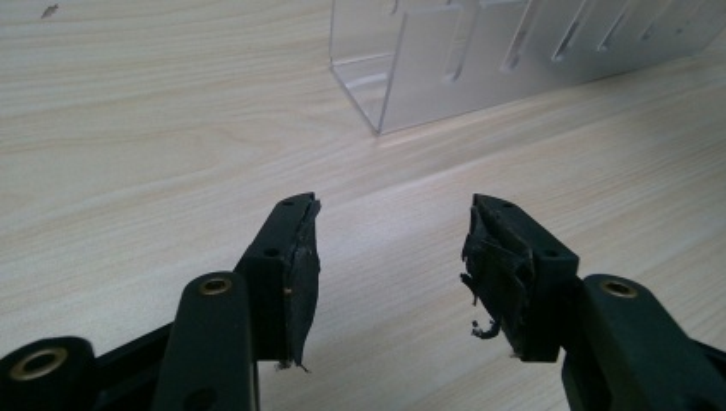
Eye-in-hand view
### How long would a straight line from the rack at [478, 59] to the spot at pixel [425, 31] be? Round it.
4 cm

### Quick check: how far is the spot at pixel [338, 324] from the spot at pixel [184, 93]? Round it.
15 cm

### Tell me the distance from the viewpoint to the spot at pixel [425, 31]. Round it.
15 cm

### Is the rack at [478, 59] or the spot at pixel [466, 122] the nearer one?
the rack at [478, 59]

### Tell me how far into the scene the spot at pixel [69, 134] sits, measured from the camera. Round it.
18 cm

